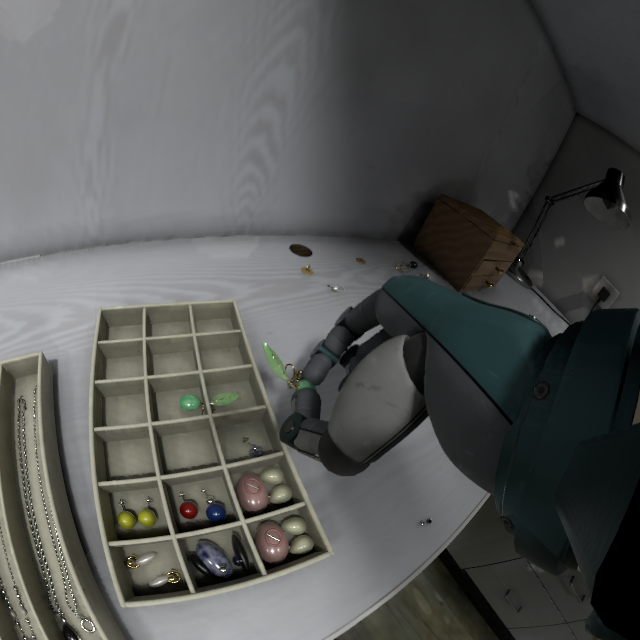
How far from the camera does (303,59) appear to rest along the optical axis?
0.225 metres

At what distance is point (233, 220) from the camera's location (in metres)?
0.349

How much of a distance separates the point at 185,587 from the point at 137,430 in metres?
0.099

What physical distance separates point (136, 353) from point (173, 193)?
0.195 m

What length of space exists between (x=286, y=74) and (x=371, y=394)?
33.3 centimetres

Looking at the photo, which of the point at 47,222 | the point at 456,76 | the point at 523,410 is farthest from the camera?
the point at 456,76

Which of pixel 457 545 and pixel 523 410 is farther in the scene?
pixel 457 545

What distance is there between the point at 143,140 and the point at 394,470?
38.7cm

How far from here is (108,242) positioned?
0.269 meters

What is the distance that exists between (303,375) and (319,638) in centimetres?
17.2

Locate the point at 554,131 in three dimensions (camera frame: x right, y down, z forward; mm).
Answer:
(714, -574, 524)

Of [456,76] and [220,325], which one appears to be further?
[456,76]

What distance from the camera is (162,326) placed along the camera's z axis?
0.721ft

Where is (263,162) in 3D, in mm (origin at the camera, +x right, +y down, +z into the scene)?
(-69, -192, 308)

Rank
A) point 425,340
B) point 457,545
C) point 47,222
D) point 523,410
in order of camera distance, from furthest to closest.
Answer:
point 457,545 → point 47,222 → point 425,340 → point 523,410

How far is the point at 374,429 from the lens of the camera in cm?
8.5

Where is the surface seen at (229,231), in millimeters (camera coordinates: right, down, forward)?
(-121, -119, 358)

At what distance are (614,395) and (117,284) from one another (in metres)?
0.330

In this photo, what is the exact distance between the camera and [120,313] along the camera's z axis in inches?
7.65

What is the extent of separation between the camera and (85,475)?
11.8 cm

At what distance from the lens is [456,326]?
0.072 m

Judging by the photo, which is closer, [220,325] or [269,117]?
[220,325]

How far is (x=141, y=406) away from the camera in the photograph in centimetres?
16.6
